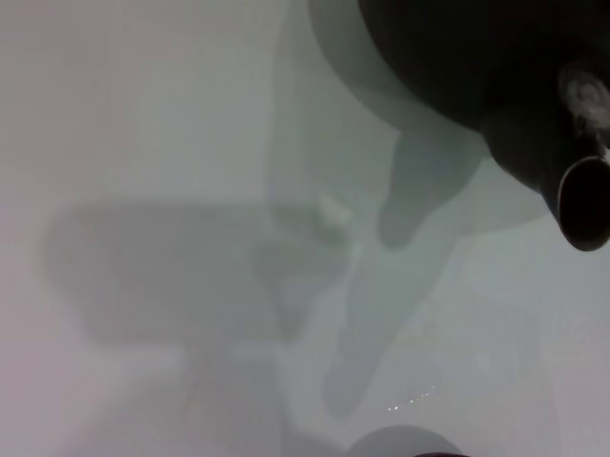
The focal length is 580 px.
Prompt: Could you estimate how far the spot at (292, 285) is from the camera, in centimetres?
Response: roughly 19.9 centimetres

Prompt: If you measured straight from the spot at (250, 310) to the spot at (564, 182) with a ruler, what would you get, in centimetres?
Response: roughly 10.8 centimetres

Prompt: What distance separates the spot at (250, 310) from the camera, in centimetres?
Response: roughly 19.7 centimetres

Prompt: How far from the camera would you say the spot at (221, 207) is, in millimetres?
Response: roughly 205 millimetres

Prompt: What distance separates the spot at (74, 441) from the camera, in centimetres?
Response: roughly 18.7 centimetres

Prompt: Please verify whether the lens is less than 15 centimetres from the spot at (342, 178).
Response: no

